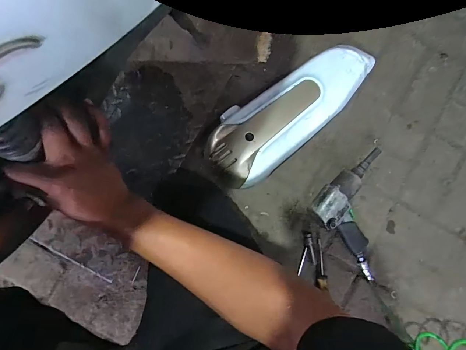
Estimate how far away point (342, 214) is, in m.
0.672
